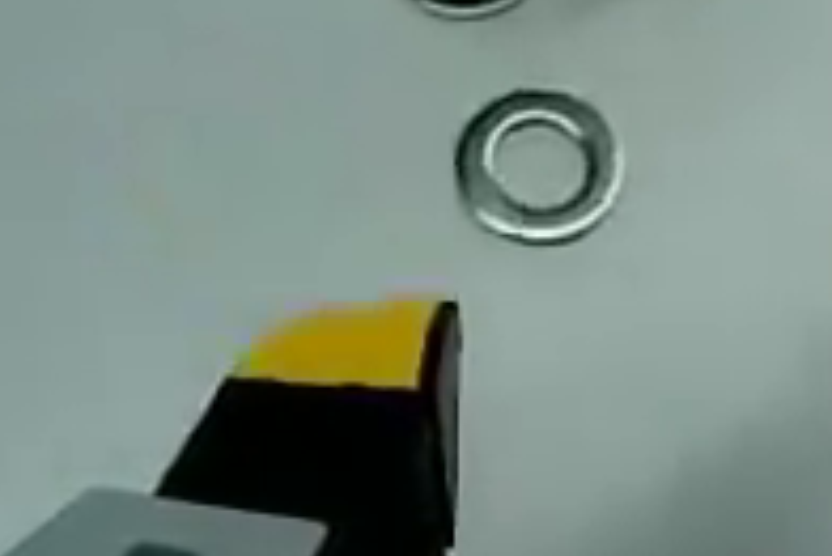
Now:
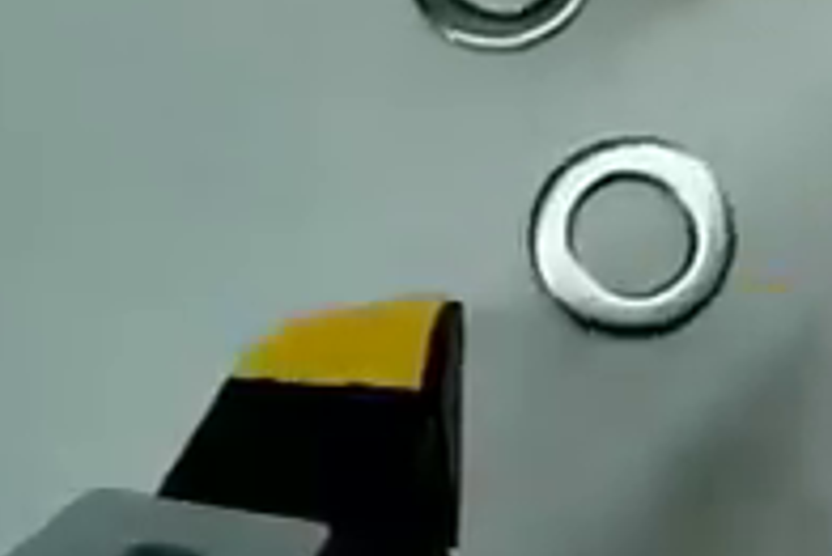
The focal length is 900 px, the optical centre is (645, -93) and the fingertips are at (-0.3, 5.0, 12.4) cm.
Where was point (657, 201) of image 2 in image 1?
[566, 143]
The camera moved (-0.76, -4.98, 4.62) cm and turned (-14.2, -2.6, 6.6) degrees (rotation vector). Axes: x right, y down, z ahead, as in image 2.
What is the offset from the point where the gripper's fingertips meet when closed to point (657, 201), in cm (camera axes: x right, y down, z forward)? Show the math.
Match in image 1: (566, 143)
Lens distortion: small
With the camera's turn undone = (566, 143) rotated by (14.2, 2.6, -6.6) degrees = (623, -80)
Disparity in y = -80 - 201 = -281 px
Pixels from centre = -80 - (-93) = 13 px
Depth = (focal length * move down - pixels from centre * move ahead) / disparity = (900 * (-4.98) - 13 * 4.62) / (-281) = (-4482 - 60.06) / (-281) = -4542.06 / (-281) = 16.2 cm
Right of the camera ≈ 0.2 cm
Down from the camera ≈ 5.5 cm
Offset = (right, down, depth) - fingertips = (0.2, 5.5, 16.2) - (-0.3, 5.0, 12.4) = (0.5, 0.5, 3.8) cm
Is that point where the fingertips would close? no
